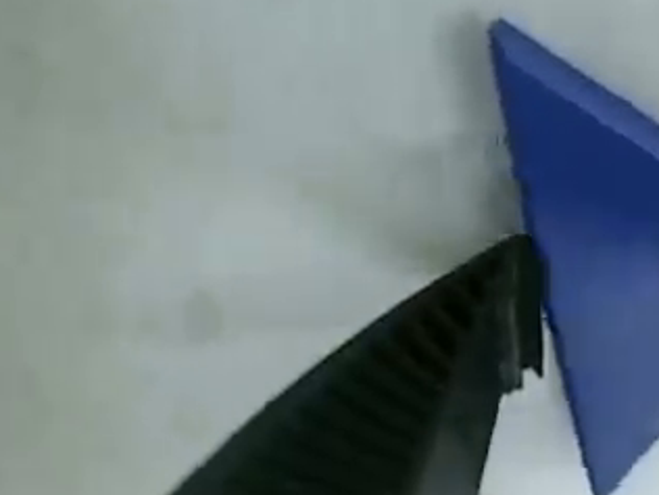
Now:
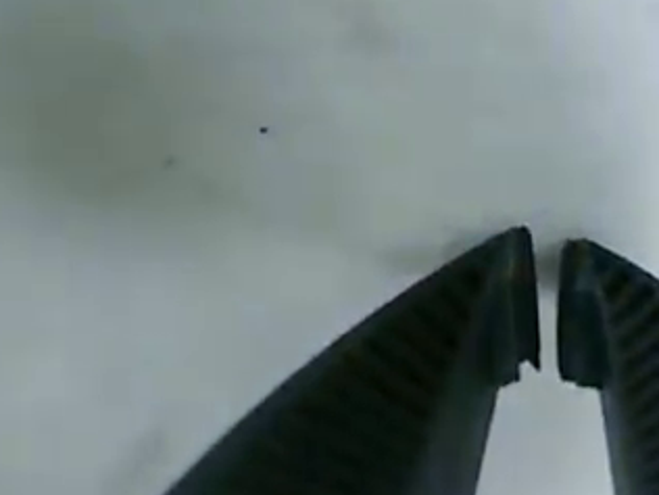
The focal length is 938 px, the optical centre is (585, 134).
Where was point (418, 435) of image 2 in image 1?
on the gripper
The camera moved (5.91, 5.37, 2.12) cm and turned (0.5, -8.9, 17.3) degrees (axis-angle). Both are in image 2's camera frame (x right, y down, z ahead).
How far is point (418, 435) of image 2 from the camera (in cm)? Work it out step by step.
In image 1: it moves with the camera, so can't triangulate
Depth ≈ 9.2 cm
